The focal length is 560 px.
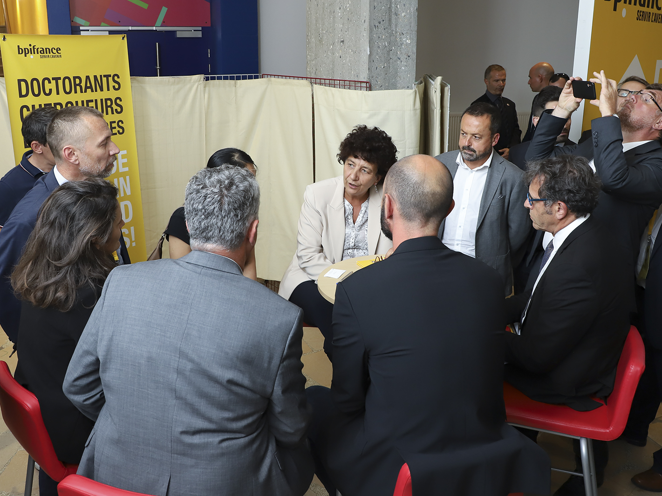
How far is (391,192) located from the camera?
180 cm

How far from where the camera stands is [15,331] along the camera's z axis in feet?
8.27

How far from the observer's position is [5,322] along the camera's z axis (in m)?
2.48

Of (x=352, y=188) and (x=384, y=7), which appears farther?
(x=384, y=7)

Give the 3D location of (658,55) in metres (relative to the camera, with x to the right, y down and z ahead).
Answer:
(2.45, -1.44, 4.23)

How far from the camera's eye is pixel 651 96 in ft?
8.89

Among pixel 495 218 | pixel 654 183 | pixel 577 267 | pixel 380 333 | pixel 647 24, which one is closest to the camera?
pixel 380 333

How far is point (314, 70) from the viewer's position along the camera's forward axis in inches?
205

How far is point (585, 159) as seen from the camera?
2374mm

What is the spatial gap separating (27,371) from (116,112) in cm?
268

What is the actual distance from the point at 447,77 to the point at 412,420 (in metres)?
7.51

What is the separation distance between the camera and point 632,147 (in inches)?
109

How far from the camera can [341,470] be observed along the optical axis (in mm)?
1714

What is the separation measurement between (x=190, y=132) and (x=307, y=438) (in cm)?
338

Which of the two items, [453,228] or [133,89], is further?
[133,89]

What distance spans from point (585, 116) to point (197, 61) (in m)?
5.43

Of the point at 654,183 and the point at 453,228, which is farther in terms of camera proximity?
the point at 453,228

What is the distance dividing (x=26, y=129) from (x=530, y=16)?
7.73 meters

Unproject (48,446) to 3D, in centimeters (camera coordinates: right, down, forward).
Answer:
(-89, 63, 174)

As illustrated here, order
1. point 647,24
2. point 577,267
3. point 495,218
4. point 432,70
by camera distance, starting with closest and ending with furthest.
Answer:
point 577,267, point 495,218, point 647,24, point 432,70

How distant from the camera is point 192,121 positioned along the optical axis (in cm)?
465

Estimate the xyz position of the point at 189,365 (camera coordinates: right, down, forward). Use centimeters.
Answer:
(-35, 29, 136)

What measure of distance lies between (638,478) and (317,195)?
212 centimetres
